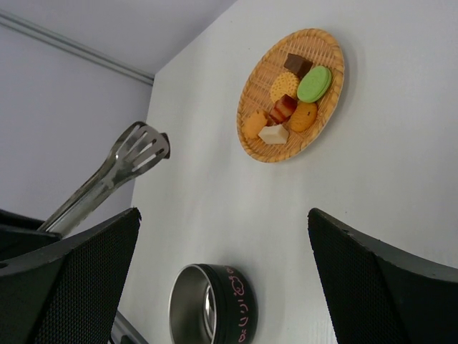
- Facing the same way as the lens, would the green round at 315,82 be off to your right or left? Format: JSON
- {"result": "right"}
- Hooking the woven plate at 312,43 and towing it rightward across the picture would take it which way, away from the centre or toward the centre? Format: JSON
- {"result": "away from the centre"}
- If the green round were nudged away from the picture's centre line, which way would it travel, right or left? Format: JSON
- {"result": "right"}
